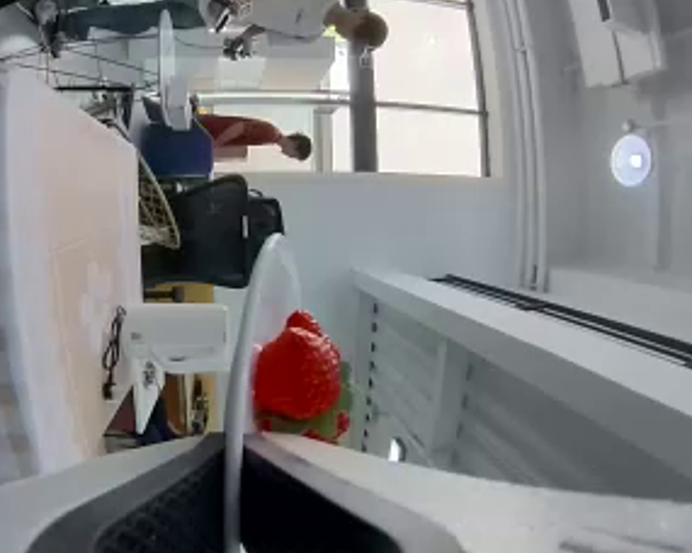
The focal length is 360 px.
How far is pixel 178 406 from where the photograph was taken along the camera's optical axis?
3123mm

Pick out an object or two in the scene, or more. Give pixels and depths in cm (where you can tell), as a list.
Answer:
- plate (251,333)
- strawberry (297,365): 12.2 cm

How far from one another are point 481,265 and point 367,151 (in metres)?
2.193

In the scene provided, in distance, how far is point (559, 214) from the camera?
4.990 metres

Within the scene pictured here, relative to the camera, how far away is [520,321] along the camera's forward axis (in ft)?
7.730

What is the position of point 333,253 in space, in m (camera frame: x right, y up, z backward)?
(-0.140, 0.279, -4.500)

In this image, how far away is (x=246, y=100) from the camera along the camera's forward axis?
13.661ft

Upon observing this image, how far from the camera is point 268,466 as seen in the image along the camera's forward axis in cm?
9.1

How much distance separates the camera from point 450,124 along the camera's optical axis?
508.9 centimetres

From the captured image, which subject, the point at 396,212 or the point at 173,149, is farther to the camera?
the point at 396,212

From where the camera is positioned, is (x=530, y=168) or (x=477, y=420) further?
(x=530, y=168)

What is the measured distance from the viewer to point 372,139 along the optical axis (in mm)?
4738

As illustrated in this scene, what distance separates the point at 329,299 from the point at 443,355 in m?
2.006

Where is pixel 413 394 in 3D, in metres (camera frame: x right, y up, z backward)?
(0.703, -1.166, -3.714)

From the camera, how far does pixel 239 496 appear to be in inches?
3.73

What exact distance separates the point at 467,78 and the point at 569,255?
2.844 m

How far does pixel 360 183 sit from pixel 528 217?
2.483 metres

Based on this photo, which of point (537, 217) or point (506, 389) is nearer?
point (506, 389)
